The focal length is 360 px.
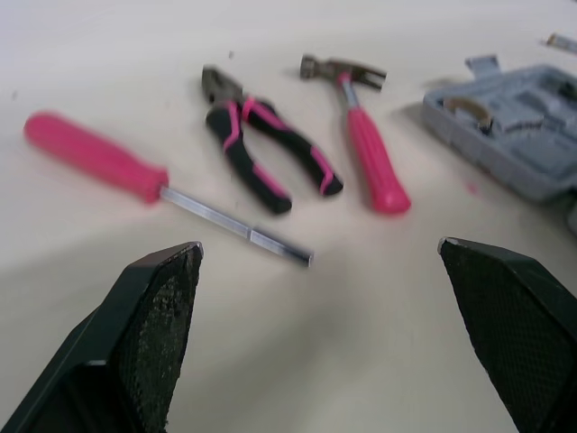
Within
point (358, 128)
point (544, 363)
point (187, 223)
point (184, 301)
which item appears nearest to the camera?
point (544, 363)

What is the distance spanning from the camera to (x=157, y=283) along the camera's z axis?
0.233 ft

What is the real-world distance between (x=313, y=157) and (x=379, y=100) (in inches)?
4.94

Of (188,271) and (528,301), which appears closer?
(528,301)

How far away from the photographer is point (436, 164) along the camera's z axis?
252 millimetres

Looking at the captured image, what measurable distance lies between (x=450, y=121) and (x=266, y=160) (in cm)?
14.1

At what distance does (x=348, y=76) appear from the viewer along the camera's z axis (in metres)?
0.304

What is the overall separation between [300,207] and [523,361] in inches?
5.63

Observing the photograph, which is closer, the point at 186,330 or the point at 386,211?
the point at 186,330

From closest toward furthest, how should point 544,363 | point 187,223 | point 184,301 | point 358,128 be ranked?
point 544,363, point 184,301, point 187,223, point 358,128

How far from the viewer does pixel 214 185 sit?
0.671ft

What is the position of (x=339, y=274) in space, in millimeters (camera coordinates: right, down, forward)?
(23, 28, 173)

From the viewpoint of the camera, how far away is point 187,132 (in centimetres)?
23.7

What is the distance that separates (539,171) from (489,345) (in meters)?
0.219

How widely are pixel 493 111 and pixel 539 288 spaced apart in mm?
278

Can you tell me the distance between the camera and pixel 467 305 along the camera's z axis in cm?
9.0

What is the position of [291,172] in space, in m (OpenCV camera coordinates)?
(0.000, -0.027, 0.220)

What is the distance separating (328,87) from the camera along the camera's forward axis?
1.001 ft

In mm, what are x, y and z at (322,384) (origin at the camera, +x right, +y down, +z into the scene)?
(12, 64, 135)

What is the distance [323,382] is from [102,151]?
6.28 inches

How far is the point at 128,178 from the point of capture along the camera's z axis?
18.3 centimetres

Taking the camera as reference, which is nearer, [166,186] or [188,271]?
[188,271]

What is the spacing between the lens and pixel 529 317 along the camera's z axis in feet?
0.218
